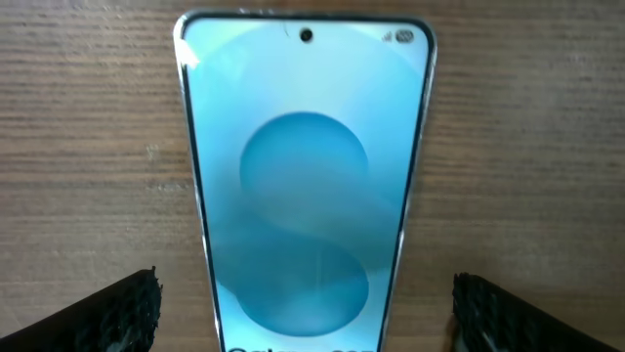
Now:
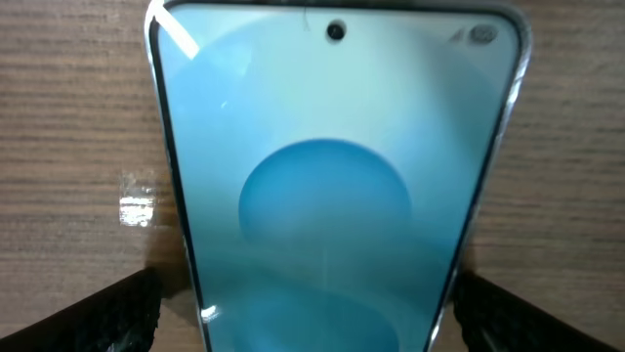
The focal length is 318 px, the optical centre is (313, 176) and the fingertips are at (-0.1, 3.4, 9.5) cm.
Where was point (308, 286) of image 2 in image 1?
[294, 233]
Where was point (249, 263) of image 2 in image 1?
[247, 214]
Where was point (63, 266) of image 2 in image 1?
[98, 227]
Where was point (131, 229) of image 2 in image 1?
[153, 192]
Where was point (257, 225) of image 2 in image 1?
[253, 183]
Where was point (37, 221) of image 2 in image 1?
[80, 187]
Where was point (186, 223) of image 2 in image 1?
[200, 186]
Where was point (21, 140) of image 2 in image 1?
[74, 120]
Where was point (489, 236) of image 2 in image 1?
[433, 192]
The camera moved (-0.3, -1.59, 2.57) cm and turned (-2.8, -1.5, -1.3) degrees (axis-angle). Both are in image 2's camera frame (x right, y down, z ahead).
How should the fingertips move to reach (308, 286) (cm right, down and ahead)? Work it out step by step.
In image 1: (294, 233)
Lens distortion: small
With the camera's turn undone = (294, 233) rotated by (2.8, 1.5, 1.3) degrees = (301, 217)
Disparity in y = 217 − 286 = -69 px
Pixels from centre = 217 − 176 = 41 px
Depth = (focal length × move down − pixels from centre × move ahead) / disparity = (318 × (-1.59) − 41 × 2.57) / (-69) = (-505.62 − 105.37) / (-69) = -610.99 / (-69) = 8.9 cm
Right of the camera = (x − centre x) × depth / focal length = (308 − 313) × 8.9 / 318 = -0.1 cm
Down from the camera = (y − centre y) × depth / focal length = (286 − 176) × 8.9 / 318 = 3.1 cm
From the fingertips = (right, down, depth) − fingertips = (-0.1, 3.1, 8.9) − (-0.1, 3.4, 9.5) = (0.0, -0.3, -0.6) cm
Between the fingers? yes
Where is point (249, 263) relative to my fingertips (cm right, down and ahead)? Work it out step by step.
In image 1: (247, 214)
Lens distortion: small
With the camera's turn undone = (247, 214) rotated by (2.8, 1.5, 1.3) degrees = (255, 197)
Disparity in y = 197 − 263 = -66 px
Pixels from centre = 197 − 176 = 21 px
Depth = (focal length × move down − pixels from centre × move ahead) / disparity = (318 × (-1.59) − 21 × 2.57) / (-66) = (-505.62 − 53.97) / (-66) = -559.59 / (-66) = 8.5 cm
Right of the camera = (x − centre x) × depth / focal length = (249 − 313) × 8.5 / 318 = -1.7 cm
Down from the camera = (y − centre y) × depth / focal length = (263 − 176) × 8.5 / 318 = 2.3 cm
From the fingertips = (right, down, depth) − fingertips = (-1.7, 2.3, 8.5) − (-0.1, 3.4, 9.5) = (-1.6, -1.1, -1.0) cm
Between the fingers? maybe
